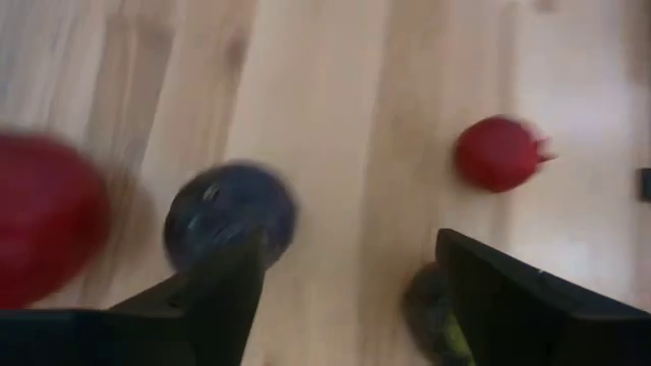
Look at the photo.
Prompt: depth of the red fruit near [41, 219]
In inches, please. Just the number.
Response: 5.0

Prompt: Calculate the distance from the dark purple fruit near [232, 214] to the red fruit near [41, 219]. In inches, please. Just the number.
Response: 2.8

Prompt: Between the spot at pixel [344, 247] and the dark purple fruit near [232, 214], which is nearer the lens?
Response: dark purple fruit near [232, 214]

Prompt: distance the spot at pixel [480, 339] and the spot at pixel [450, 205]
In inches, please. Just the number.
Response: 5.9

Prompt: Find the depth of the spot at pixel [169, 181]. In inches, please. Just the number.
Response: 7.5

Prompt: Need depth of the spot at pixel [450, 205] from the camera. In inches, please. Just the number.
Response: 8.7

